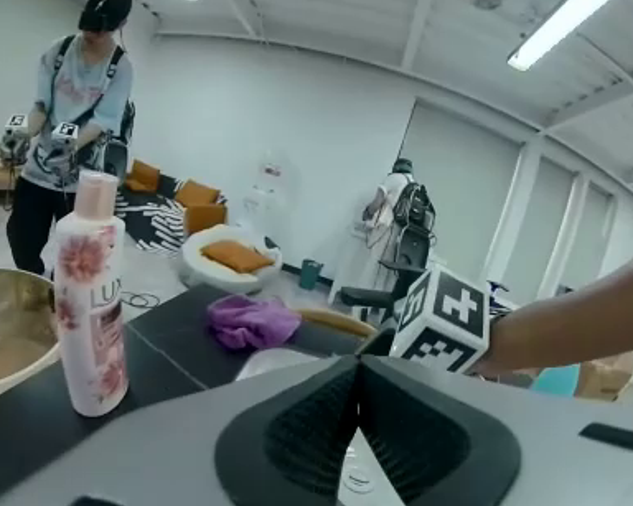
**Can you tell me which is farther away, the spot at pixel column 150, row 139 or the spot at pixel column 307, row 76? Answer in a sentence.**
The farther one is the spot at pixel column 150, row 139.

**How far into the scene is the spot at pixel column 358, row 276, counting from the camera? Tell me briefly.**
Maybe 8.2 feet.

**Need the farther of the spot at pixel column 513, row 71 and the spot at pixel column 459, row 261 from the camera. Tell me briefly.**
That's the spot at pixel column 459, row 261.

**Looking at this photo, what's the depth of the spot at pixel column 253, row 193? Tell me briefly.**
Approximately 8.9 feet.

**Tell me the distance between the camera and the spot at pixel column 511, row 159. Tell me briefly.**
That's 8.2 feet.

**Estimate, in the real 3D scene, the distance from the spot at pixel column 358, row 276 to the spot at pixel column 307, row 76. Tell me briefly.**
Straight line: 8.2 feet.

